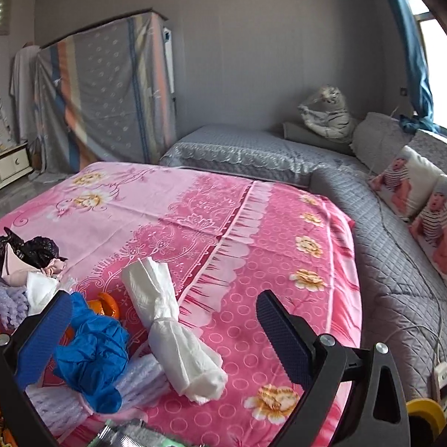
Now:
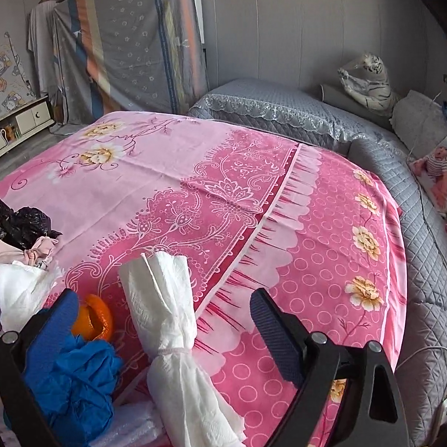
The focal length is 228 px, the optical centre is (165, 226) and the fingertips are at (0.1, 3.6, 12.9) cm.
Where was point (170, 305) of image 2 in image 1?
[159, 289]
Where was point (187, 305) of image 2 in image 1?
[171, 292]
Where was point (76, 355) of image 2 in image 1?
[99, 320]
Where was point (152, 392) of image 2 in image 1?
[152, 346]
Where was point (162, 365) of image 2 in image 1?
[158, 327]
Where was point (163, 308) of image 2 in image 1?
[155, 291]
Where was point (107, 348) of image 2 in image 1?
[118, 322]
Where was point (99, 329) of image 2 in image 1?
[109, 313]
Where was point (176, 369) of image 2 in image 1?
[168, 327]
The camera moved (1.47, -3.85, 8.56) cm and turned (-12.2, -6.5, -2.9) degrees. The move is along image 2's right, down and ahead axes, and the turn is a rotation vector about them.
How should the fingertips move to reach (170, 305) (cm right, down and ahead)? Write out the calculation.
Same point in image 1: (159, 289)
Lens distortion: small
With the camera's turn undone = (159, 289) rotated by (12.2, 6.5, 2.9) degrees = (183, 239)
Disparity in y = 239 - 305 = -66 px
Pixels from centre = 239 - 226 = 13 px
Depth = (focal length * move down - pixels from centre * move ahead) / disparity = (228 * (-3.85) - 13 * 8.56) / (-66) = (-877.8 - 111.28) / (-66) = -989.08 / (-66) = 15.0 cm
Right of the camera ~ 0.3 cm
Down from the camera ~ 5.4 cm
Offset = (right, down, depth) - fingertips = (0.3, 5.4, 15.0) - (0.1, 3.6, 12.9) = (0.2, 1.8, 2.1) cm
Between the fingers? no
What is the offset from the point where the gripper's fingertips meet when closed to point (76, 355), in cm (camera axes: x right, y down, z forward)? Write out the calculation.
Same point in image 1: (99, 320)
Lens distortion: too large to triangulate
Estimated depth ~ 11.4 cm
Right of the camera ~ -5.4 cm
Down from the camera ~ 7.8 cm
Offset = (right, down, depth) - fingertips = (-5.4, 7.8, 11.4) - (0.1, 3.6, 12.9) = (-5.5, 4.2, -1.5) cm
Between the fingers? no
